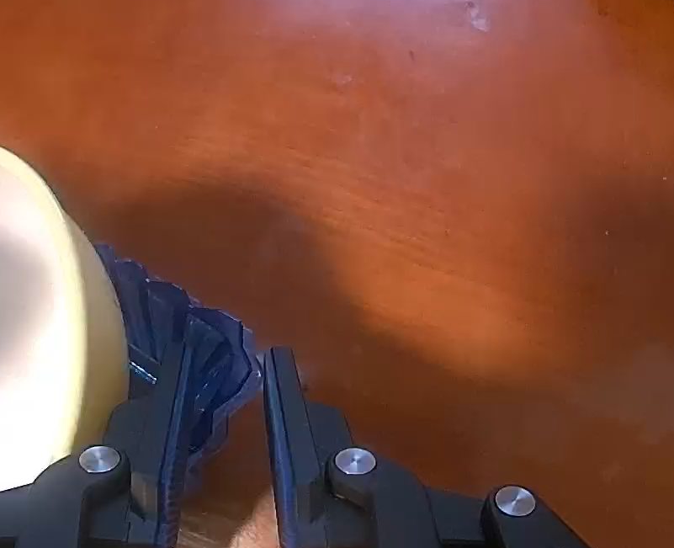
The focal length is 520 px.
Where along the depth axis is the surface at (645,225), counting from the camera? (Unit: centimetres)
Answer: 16.3 cm.
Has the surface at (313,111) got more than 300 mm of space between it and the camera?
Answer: No.
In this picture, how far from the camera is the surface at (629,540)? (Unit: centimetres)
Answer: 13.3 cm.
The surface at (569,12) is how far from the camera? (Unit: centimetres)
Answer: 19.4 cm.
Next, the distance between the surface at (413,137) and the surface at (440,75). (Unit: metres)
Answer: 0.031 m.
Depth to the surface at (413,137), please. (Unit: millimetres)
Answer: 186 mm.
